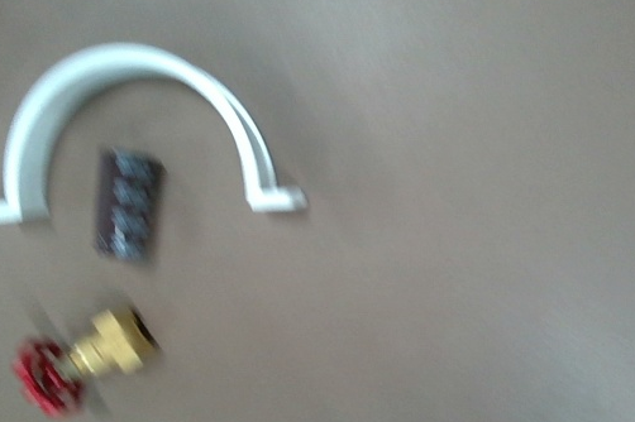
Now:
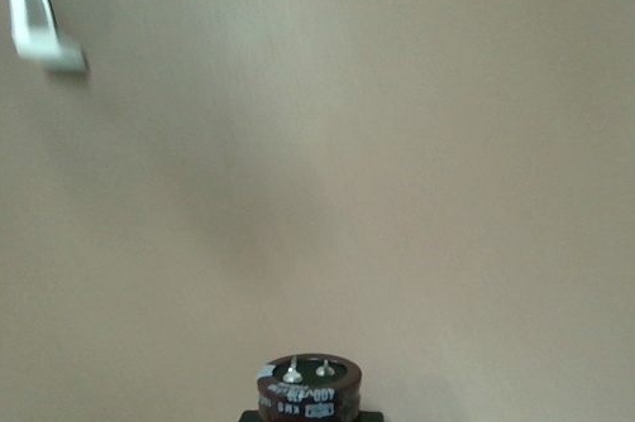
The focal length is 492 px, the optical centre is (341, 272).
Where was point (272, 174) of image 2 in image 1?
[501, 292]
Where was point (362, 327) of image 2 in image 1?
out of view
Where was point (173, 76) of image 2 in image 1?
[393, 202]
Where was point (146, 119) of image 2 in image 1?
[368, 247]
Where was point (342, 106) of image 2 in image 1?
[574, 216]
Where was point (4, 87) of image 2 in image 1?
[231, 229]
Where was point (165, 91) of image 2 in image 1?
[385, 218]
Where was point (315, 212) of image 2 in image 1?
[548, 327]
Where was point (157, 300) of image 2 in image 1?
[390, 416]
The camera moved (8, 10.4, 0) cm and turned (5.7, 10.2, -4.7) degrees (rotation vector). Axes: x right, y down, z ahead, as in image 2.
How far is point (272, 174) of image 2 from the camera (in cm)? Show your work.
In image 1: (501, 292)
Lens distortion: small
Corrected for the turn = (501, 292) rotated by (-5.7, -10.2, 4.7) degrees = (406, 349)
Shift in y = 349 - 174 = 175 px
Pixels from centre = 349 - 272 = 77 px
Depth = (focal length * move down - pixels from centre * move ahead) / shift = (492 * 10.4 - 77 * 0) / 175 = (5116.8 - 0) / 175 = 5116.8 / 175 = 29.2 cm
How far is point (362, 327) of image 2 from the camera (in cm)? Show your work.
In image 1: out of view, so can't triangulate
Depth ~ 30.2 cm
